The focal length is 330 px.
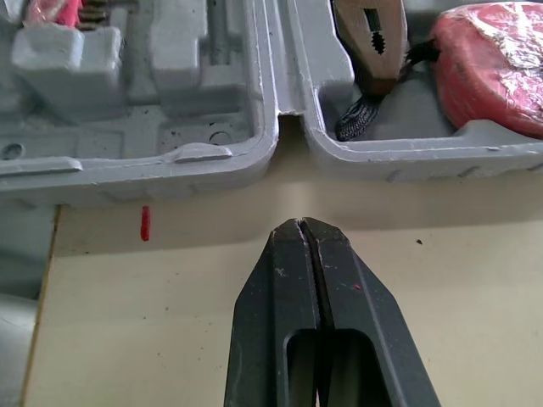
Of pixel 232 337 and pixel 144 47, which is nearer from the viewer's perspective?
pixel 232 337

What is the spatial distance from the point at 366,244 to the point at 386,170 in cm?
2.4

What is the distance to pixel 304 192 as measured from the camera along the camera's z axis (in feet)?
0.362

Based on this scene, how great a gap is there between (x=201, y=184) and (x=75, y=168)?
0.034m

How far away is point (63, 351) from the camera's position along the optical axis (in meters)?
0.092

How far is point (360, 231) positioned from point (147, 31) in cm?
10.4

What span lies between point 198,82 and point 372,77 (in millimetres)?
60

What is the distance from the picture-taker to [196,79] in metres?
0.110

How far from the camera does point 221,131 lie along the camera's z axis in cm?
11.5

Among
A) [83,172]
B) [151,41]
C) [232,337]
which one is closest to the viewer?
[232,337]

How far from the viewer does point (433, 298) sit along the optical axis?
0.100 meters

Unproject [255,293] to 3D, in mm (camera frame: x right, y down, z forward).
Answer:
(-4, 18, 66)

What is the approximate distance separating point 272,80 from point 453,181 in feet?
0.231

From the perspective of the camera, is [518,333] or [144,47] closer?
[518,333]

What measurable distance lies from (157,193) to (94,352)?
0.048m

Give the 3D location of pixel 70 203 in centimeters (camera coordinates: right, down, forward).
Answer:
(-6.3, 0.0, 10.2)

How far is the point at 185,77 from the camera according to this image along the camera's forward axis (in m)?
0.110

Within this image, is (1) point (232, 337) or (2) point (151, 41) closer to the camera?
(1) point (232, 337)

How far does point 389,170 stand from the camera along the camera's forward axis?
0.102 metres

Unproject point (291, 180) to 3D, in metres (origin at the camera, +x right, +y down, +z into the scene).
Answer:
(0.006, -0.008, 0.112)

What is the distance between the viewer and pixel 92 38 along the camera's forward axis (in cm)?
11.1

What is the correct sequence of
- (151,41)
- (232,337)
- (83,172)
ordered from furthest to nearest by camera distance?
(151,41)
(83,172)
(232,337)

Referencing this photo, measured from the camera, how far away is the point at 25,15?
0.376ft
